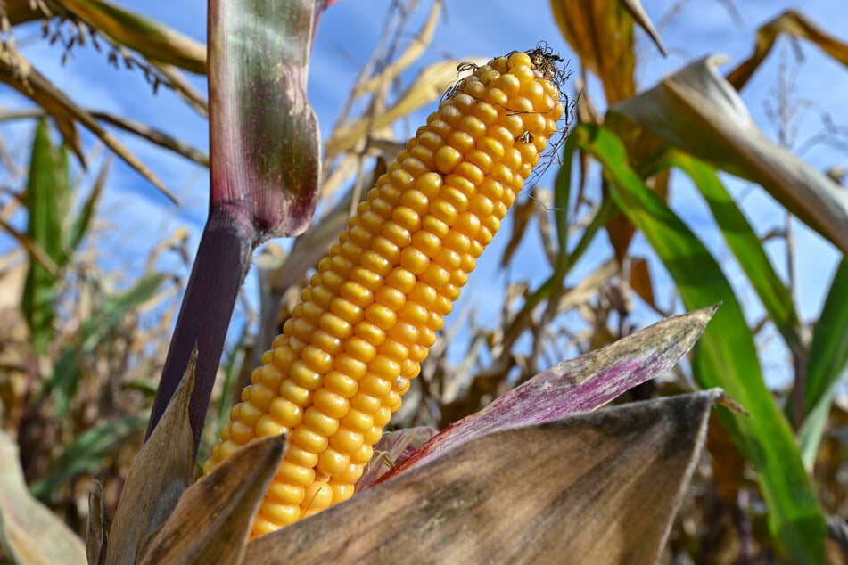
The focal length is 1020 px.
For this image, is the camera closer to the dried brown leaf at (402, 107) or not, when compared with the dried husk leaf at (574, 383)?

nope

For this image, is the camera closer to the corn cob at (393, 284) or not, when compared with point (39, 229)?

yep

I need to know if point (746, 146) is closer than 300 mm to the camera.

nope

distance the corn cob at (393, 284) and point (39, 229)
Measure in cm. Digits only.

57.2

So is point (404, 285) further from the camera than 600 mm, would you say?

nope

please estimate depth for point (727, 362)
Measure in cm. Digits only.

51.2

